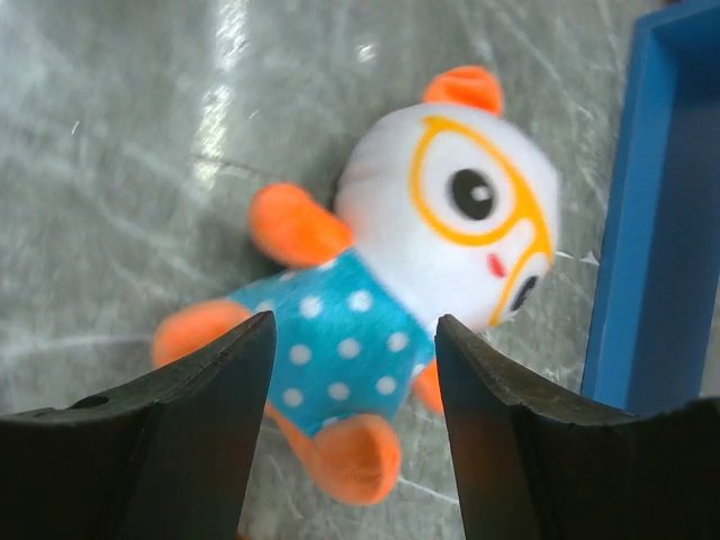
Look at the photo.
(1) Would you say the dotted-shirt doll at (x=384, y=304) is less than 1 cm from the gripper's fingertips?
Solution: No.
